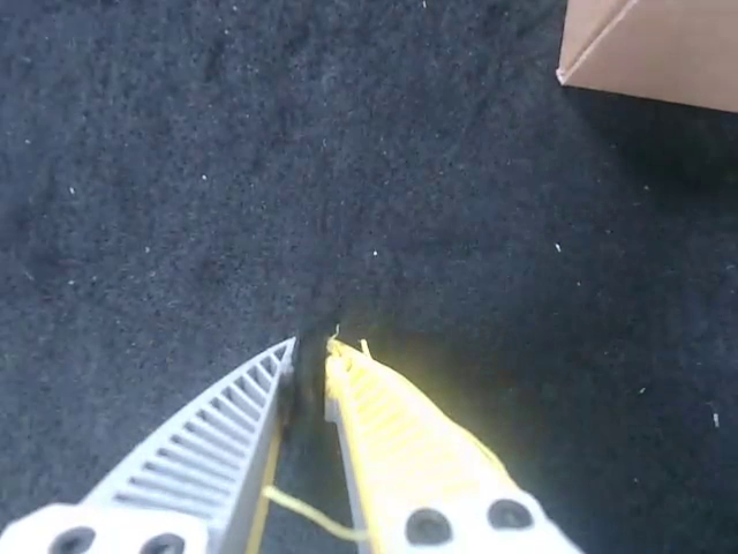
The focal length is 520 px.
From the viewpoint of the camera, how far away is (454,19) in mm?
152

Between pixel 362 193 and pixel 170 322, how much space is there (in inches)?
2.57

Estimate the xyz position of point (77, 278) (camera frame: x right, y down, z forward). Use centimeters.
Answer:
(-7.9, 0.2, 15.0)

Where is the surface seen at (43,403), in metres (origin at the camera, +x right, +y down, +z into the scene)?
(-0.087, 0.037, 0.147)

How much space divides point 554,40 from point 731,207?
0.067 m

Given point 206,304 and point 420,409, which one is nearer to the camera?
point 420,409

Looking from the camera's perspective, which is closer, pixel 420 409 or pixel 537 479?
pixel 420 409

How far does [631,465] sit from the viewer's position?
0.140 metres

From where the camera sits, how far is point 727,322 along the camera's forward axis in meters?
0.142

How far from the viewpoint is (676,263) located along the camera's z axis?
14.4 centimetres

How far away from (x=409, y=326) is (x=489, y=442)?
38 mm

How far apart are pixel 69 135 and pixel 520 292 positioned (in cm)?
13.7

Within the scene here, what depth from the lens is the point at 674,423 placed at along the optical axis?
14.0 cm

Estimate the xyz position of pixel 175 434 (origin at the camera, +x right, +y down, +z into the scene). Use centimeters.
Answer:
(-3.2, 2.9, 9.4)

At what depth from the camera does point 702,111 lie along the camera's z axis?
0.147m

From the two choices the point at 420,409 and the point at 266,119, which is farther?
the point at 266,119

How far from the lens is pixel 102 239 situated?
150 millimetres

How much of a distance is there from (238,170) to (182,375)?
0.059 m

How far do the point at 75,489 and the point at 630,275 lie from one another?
6.24 inches

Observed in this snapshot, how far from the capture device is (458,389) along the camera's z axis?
0.142 meters

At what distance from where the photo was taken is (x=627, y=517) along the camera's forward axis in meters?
0.139
